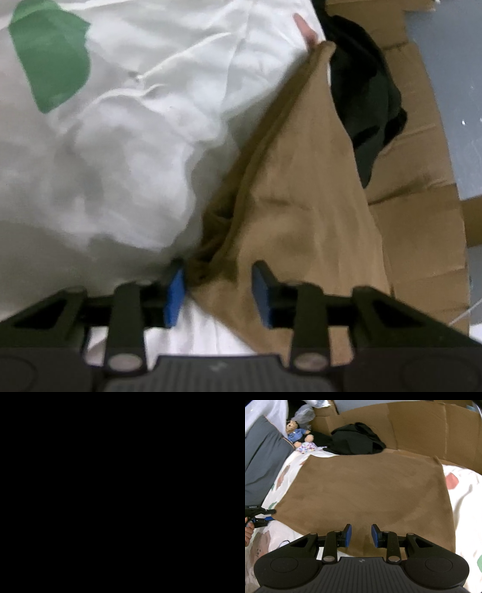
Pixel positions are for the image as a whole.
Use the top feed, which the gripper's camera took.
The black garment at (366, 89) is how far from the camera, in cm? Leave out the unit. Answer: 44.6
I'm wondering how far the brown cloth at (298, 201) is from the black garment at (366, 89). Report lengths in cm. Leave out the unit. Answer: 27.6
What's nearer the camera in this picture, pixel (399, 79) or the brown cloth at (298, 201)? Answer: brown cloth at (298, 201)
